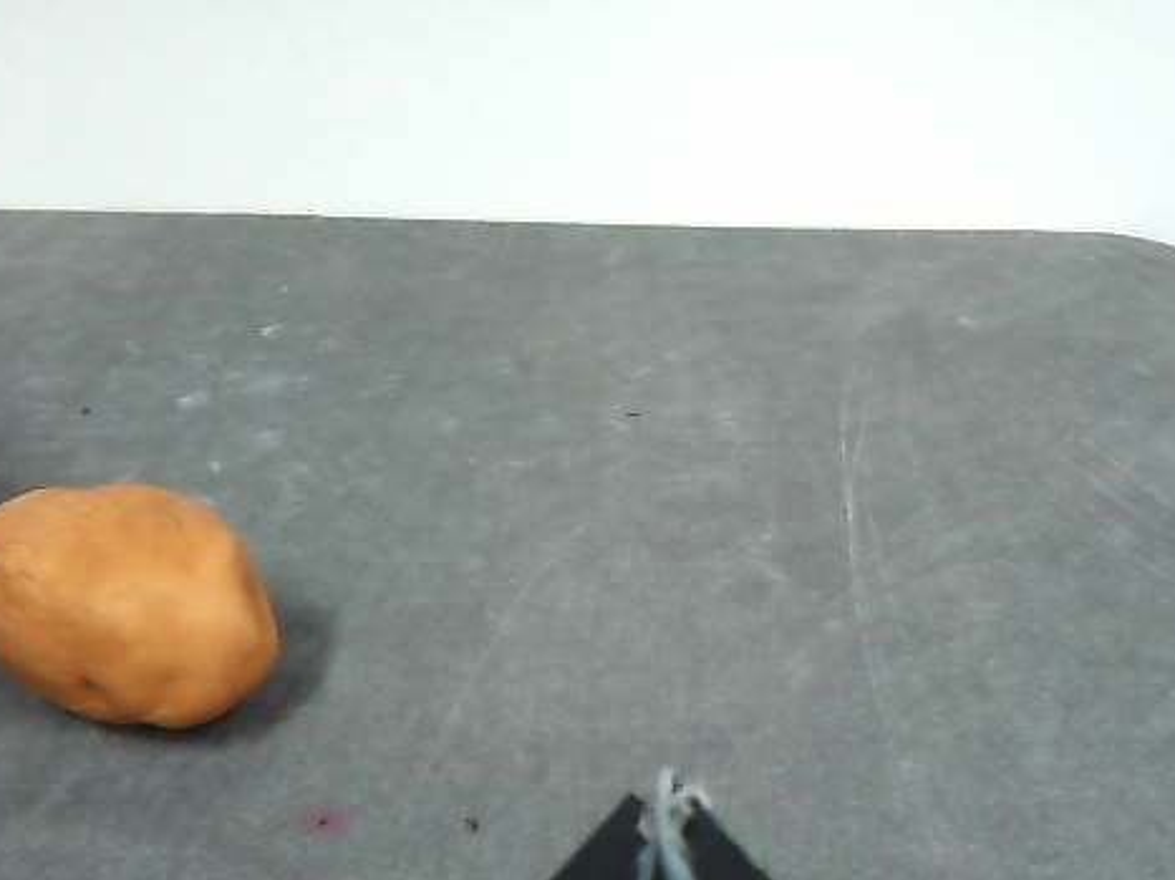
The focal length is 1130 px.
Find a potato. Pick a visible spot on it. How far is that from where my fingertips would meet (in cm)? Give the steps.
Where the fingertips would meet: pixel (669, 818), depth ≈ 13.4 cm
Potato: pixel (117, 606), depth ≈ 28.1 cm
Ahead = object depth - fingertip depth = 28.1 - 13.4 = 14.7 cm
Right of the fingertips ≈ -13.6 cm
Down from the fingertips ≈ -2.4 cm
Distance = sqrt(ahead^2 + right^2 + down^2) = sqrt(14.7^2 + (-13.6)^2 + (-2.4)^2) = 20.2 cm
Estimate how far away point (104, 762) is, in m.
0.30
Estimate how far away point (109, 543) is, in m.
0.29
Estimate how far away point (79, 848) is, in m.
0.28
